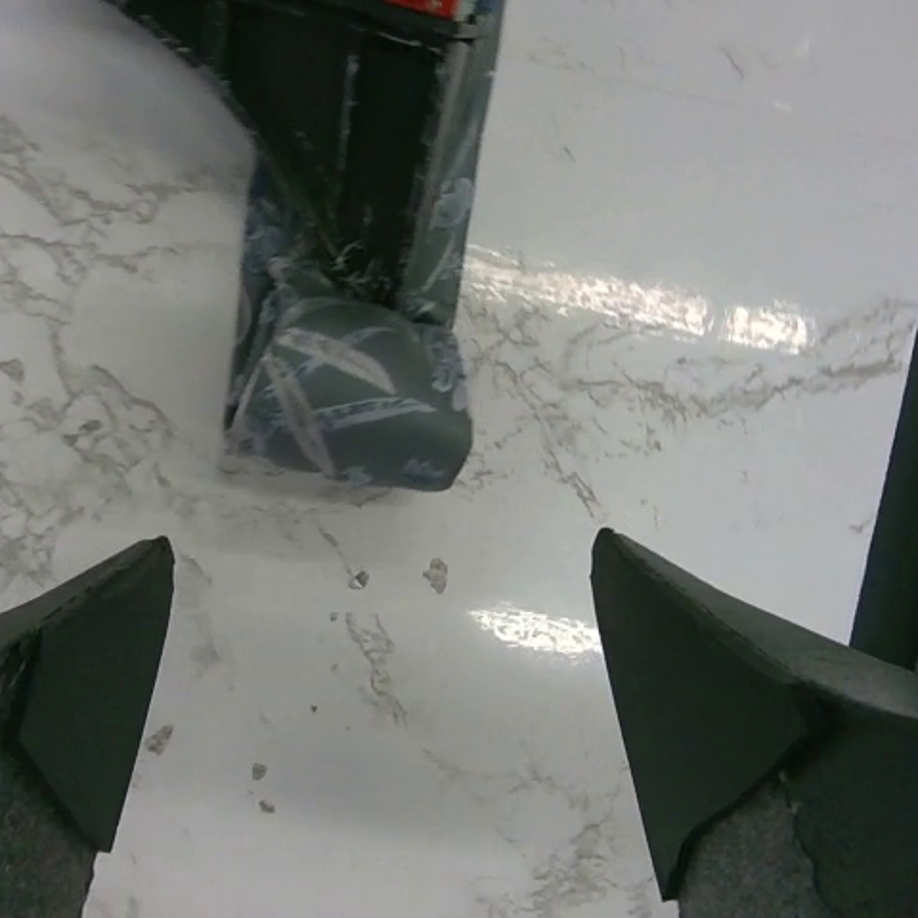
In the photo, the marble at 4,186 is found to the left of the gripper.
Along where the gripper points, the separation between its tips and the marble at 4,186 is 13.7cm.
